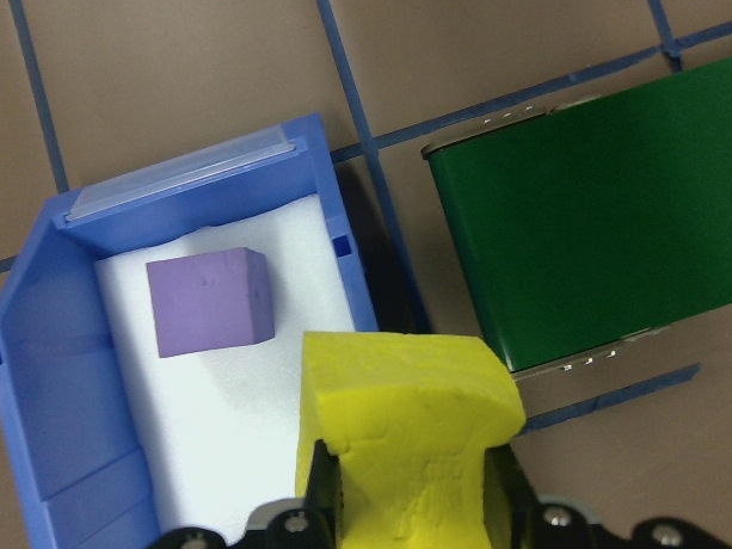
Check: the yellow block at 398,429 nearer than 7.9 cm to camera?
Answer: No
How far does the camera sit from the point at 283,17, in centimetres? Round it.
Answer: 43
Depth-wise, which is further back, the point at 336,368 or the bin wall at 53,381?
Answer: bin wall at 53,381
